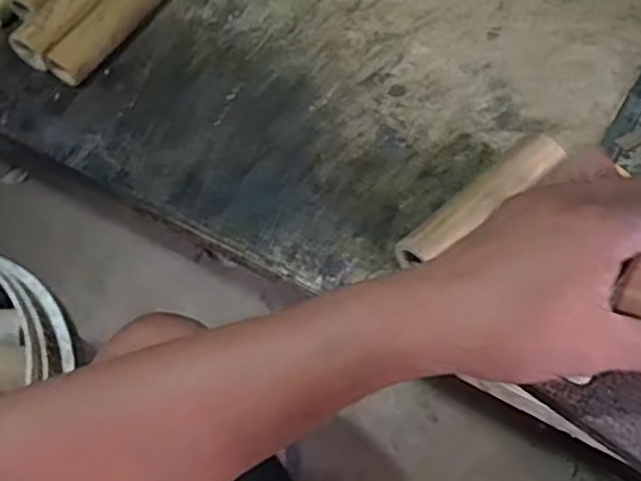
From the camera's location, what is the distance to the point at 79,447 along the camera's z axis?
12.59 inches

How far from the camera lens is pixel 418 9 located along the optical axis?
801 mm

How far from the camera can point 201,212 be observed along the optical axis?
27.23 inches

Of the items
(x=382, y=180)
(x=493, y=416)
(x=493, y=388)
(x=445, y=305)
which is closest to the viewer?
(x=445, y=305)

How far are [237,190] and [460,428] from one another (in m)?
0.570

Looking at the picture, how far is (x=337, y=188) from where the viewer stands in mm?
676

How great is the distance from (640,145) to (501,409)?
530mm

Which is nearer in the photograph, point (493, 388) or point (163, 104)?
point (493, 388)

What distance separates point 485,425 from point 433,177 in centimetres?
52.6

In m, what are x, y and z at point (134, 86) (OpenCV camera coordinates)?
(-0.222, -0.187, 0.797)

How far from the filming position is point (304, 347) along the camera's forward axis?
30.2cm

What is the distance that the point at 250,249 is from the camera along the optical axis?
664 millimetres

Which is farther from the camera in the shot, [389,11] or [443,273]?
[389,11]

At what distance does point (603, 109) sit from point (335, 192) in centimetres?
30.8

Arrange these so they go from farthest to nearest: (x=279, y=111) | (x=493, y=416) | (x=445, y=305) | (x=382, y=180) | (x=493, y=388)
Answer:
(x=493, y=416) → (x=279, y=111) → (x=382, y=180) → (x=493, y=388) → (x=445, y=305)

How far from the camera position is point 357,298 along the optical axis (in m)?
0.304

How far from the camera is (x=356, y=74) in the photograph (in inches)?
29.73

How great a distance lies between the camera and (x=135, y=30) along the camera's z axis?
83.5 centimetres

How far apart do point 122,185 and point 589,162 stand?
0.542 m

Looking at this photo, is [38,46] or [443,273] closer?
[443,273]

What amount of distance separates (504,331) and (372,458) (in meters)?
0.817

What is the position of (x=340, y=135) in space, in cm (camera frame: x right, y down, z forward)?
(2.3, -11.6, 71.2)

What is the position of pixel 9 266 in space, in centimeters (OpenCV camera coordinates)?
(-35.9, 2.8, 79.4)
